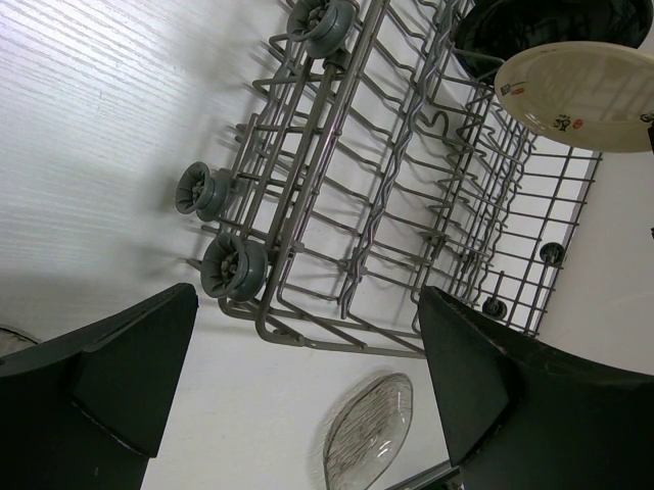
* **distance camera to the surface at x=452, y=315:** 11 centimeters
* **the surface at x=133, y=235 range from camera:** 23 centimeters
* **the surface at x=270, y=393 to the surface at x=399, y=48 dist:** 31 centimeters
